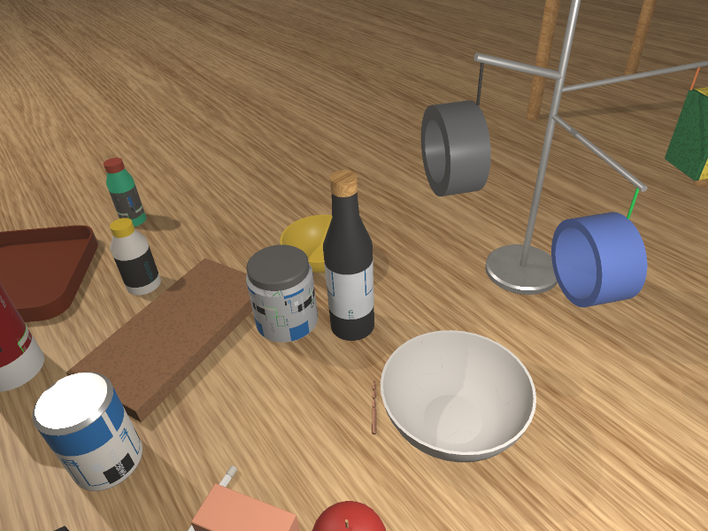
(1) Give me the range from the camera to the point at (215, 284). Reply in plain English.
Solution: Estimated at 78.1 cm.
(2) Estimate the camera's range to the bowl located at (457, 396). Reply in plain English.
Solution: About 63.5 cm from the camera.
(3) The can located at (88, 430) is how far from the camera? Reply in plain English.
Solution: Estimated at 50.8 cm.
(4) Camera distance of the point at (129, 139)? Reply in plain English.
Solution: The camera is 122.0 cm from the point at (129, 139).
